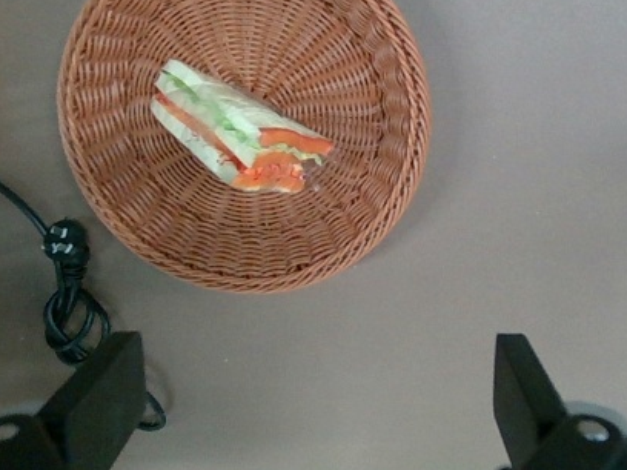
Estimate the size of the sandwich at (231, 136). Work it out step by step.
Actual size ≈ 13.6 cm
Opposite edges: (157, 96), (304, 176)
Apparent size = √((304 - 157)² + (176 - 96)²) = 167 px
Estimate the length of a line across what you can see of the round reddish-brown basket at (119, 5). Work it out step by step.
Actual size ≈ 29.3 cm
Opposite edges: (80, 189), (407, 26)
Apparent size = √((407 - 80)² + (189 - 26)²) = 365 px
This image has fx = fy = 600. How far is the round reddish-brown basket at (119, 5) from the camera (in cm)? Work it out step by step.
Depth = focal length × actual size / apparent size = 600 × 29.3 / 365 = 48.2 cm
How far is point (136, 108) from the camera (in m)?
0.51
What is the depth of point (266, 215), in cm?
52.5
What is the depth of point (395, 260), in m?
0.55
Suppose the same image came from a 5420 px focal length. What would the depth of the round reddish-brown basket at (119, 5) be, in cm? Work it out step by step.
Depth = focal length × actual size / apparent size = 5420 × 29.3 / 365 = 435.1 cm
